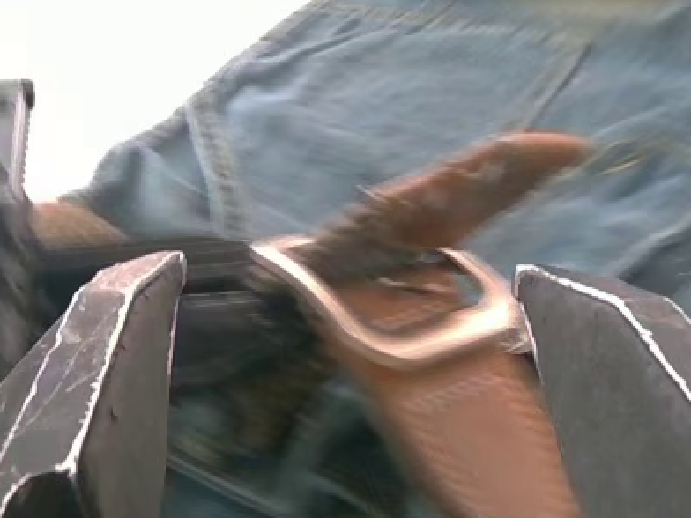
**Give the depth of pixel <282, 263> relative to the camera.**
154mm

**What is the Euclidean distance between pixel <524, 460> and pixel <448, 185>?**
56mm

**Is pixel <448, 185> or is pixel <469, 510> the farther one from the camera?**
pixel <448, 185>

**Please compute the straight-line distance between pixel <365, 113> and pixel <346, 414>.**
159mm

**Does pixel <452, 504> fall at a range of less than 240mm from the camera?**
yes

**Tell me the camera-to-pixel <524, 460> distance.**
120mm

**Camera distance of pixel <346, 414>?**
162mm

